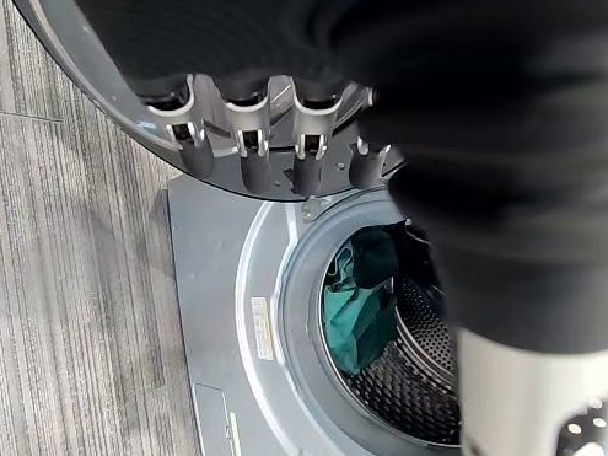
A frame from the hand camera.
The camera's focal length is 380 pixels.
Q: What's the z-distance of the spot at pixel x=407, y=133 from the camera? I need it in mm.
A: approximately 64 mm
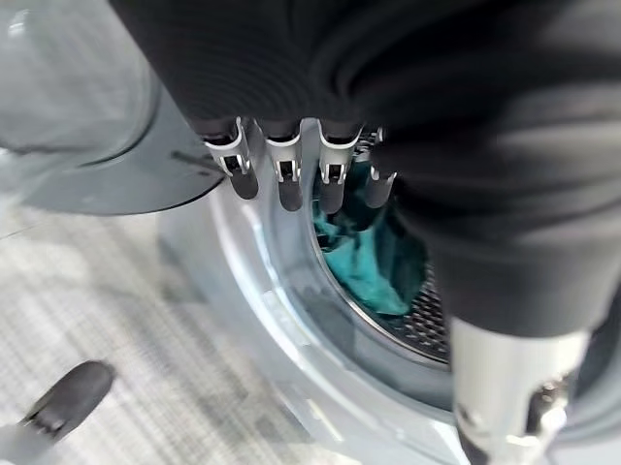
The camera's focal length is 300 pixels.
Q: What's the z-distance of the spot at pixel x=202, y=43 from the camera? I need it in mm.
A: approximately 61 mm
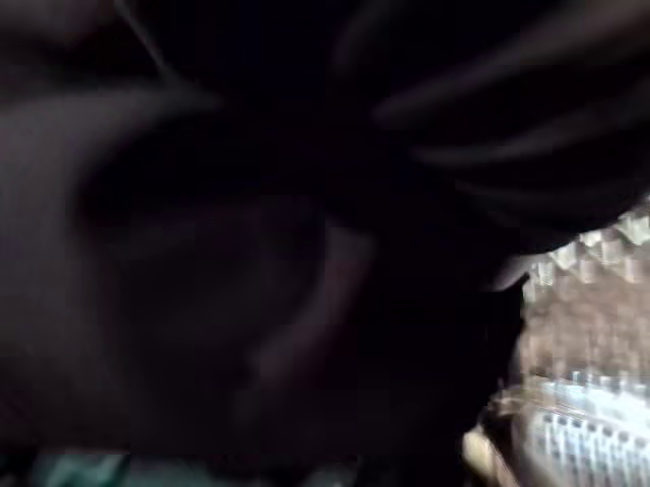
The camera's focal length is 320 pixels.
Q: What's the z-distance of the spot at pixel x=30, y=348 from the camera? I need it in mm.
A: approximately 70 mm
